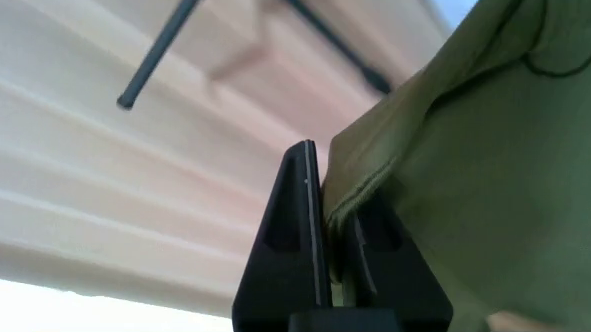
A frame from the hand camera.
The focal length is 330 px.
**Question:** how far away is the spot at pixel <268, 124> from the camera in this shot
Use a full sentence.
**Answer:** The depth at the spot at pixel <268, 124> is 0.785 m.

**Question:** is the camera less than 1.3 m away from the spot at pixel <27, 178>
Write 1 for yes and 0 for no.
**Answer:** 1

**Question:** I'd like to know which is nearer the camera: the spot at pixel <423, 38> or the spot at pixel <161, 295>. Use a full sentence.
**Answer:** Of the spot at pixel <161, 295> and the spot at pixel <423, 38>, the one nearer the lens is the spot at pixel <423, 38>.

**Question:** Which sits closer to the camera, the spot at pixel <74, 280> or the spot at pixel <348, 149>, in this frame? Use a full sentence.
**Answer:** Between the spot at pixel <74, 280> and the spot at pixel <348, 149>, the one that comes first in depth is the spot at pixel <348, 149>.

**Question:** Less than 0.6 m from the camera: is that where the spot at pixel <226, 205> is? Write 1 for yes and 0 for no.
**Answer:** 0

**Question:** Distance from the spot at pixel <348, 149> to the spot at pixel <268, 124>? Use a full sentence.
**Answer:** Taking depth into account, the spot at pixel <268, 124> and the spot at pixel <348, 149> are 0.691 m apart.

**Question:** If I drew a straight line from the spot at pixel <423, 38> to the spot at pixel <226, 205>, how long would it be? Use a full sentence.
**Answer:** distance from the spot at pixel <423, 38> to the spot at pixel <226, 205> is roughly 0.670 m

